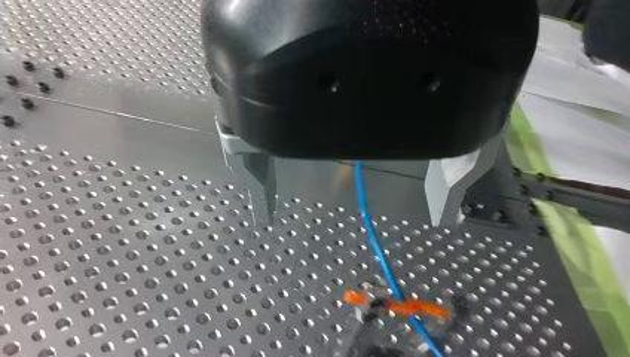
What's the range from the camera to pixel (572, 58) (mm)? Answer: 908 mm
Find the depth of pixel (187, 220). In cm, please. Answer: 35.8 cm
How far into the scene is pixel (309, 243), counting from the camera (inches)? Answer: 14.5 in
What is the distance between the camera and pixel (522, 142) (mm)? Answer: 567 mm
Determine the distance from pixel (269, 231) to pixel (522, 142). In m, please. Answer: 0.367 m
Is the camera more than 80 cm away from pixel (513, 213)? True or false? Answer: false
